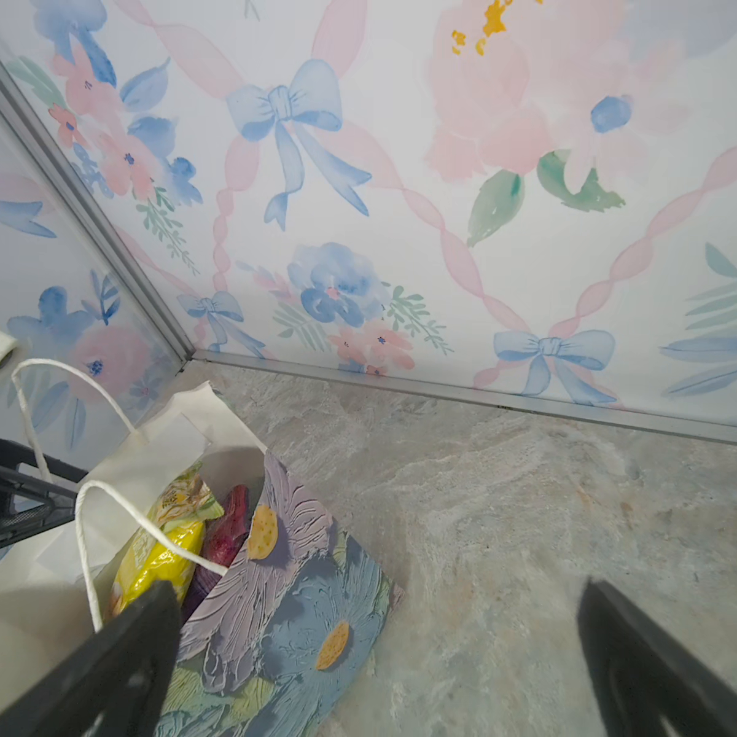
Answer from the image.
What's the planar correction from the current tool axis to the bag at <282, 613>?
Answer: Move the gripper 6.0 centimetres left and 15.8 centimetres down.
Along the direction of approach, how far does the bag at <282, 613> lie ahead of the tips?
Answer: 10.7 centimetres forward.
